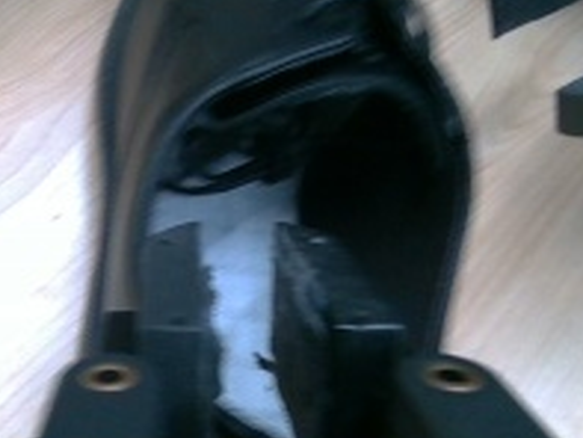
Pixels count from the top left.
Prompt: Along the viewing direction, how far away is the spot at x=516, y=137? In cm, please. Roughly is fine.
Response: Roughly 33 cm from the viewpoint.

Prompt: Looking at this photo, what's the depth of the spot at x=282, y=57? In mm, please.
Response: Depth: 157 mm.

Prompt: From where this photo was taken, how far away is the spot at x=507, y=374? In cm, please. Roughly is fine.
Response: 27 cm, roughly.

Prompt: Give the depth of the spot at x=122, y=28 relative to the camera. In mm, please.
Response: I'd say 253 mm.

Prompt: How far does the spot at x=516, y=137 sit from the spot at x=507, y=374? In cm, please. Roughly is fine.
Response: Looks like 12 cm.

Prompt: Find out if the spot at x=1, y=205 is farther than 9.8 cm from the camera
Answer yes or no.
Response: yes

